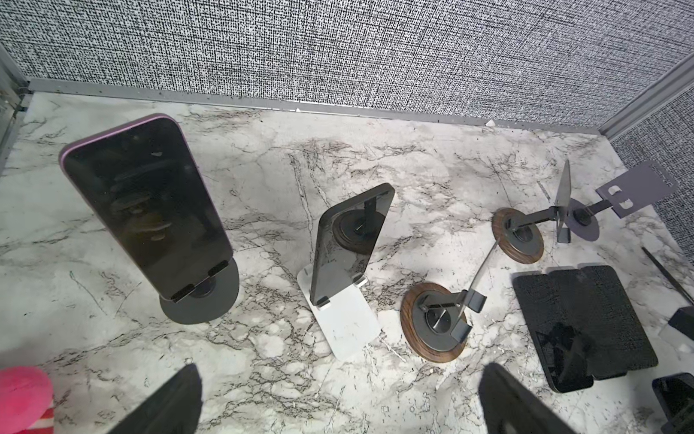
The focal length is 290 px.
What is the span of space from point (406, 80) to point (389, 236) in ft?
0.948

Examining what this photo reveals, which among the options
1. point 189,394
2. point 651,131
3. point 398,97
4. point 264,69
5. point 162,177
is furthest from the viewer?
point 651,131

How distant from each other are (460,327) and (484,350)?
103 millimetres

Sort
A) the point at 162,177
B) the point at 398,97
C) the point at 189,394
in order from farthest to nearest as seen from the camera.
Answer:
the point at 398,97 → the point at 162,177 → the point at 189,394

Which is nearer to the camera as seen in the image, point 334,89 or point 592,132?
point 334,89

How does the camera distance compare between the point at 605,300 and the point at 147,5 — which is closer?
the point at 147,5

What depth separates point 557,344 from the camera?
16.31 inches

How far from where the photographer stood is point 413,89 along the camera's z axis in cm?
55.4

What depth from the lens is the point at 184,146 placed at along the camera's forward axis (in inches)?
8.27

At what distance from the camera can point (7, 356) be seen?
0.256m

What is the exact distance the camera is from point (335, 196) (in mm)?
429

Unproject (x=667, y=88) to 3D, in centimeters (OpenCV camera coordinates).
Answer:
(70.3, -26.6, 64.9)

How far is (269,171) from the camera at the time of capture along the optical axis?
0.417m

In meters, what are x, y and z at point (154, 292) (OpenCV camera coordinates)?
(-0.211, 0.078, 0.311)

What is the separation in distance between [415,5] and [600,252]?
1.679ft

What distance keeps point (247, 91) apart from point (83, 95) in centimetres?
22.5

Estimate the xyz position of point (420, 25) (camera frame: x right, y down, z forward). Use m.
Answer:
(0.116, -0.284, 0.457)

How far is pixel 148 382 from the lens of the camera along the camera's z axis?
27.6 centimetres

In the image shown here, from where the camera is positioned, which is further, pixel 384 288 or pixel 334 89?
pixel 334 89

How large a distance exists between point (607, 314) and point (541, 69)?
42.9 centimetres

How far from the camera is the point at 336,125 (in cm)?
49.3

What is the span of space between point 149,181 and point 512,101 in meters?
0.685

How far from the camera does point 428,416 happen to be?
33.2cm
